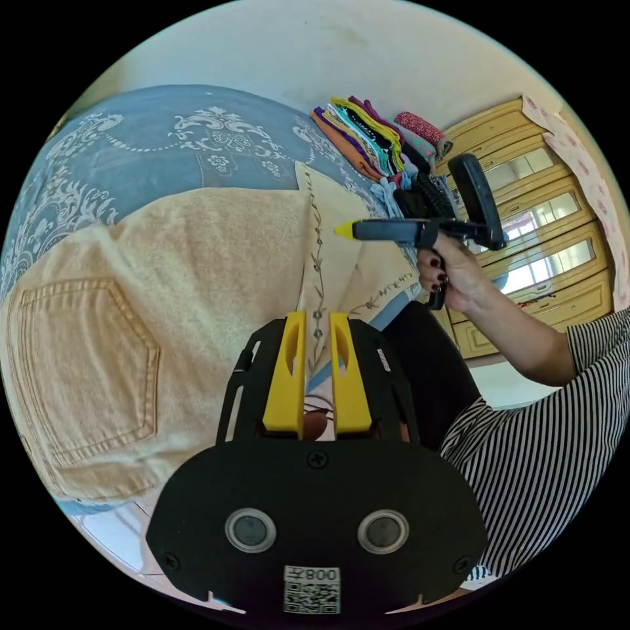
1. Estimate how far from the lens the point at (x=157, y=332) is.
approx. 14.7cm
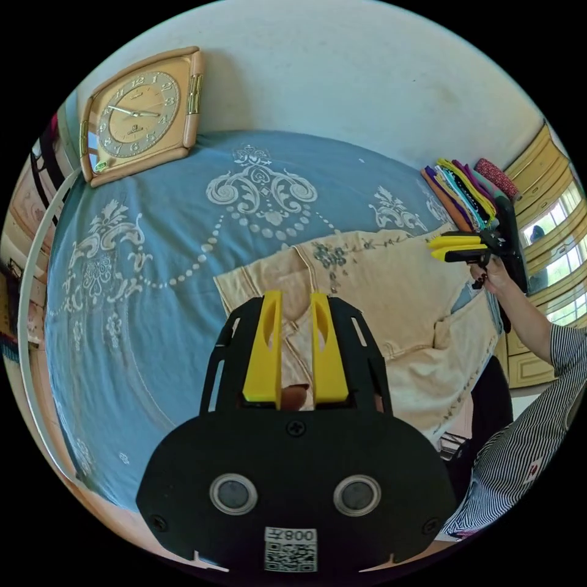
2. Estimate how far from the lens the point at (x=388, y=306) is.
approx. 35.9cm
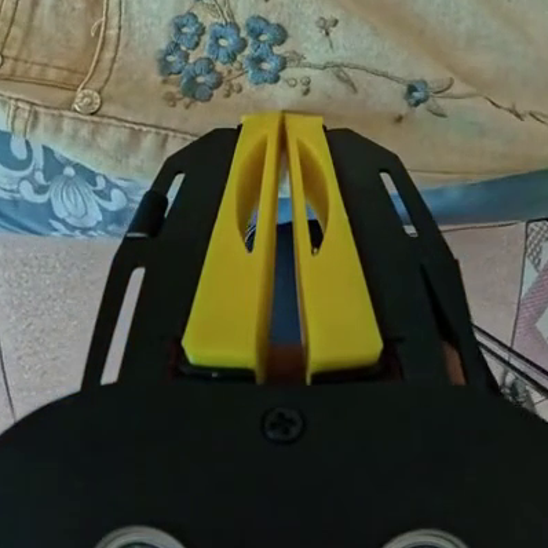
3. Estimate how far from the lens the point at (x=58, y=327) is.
approx. 90.0cm
